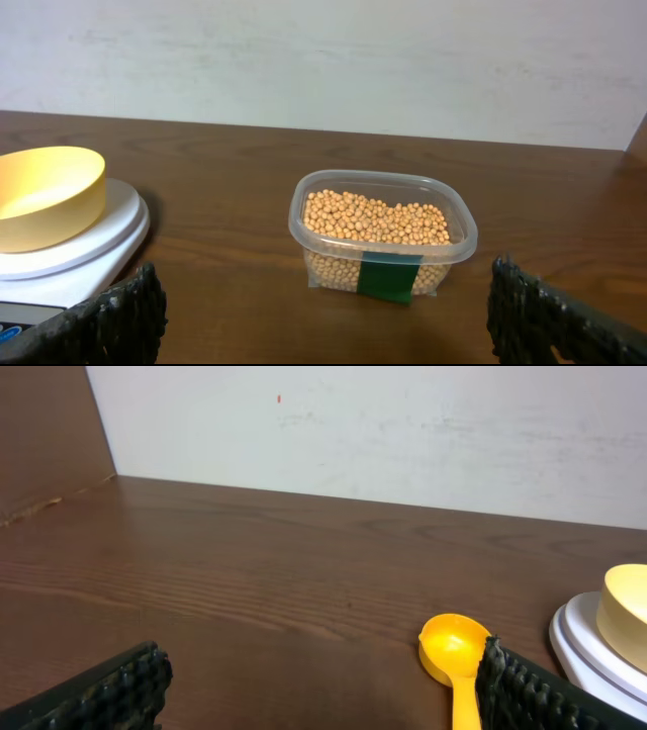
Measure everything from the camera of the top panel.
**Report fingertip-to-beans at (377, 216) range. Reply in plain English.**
Looks like 21.3 centimeters.

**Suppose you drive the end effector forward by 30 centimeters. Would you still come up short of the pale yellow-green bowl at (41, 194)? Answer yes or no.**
no

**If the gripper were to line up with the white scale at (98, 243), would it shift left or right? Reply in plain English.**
Left!

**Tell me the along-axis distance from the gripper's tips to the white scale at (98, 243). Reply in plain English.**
Approximately 16.5 centimeters.

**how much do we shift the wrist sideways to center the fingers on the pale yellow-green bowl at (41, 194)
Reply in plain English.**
About 28.1 centimeters left.

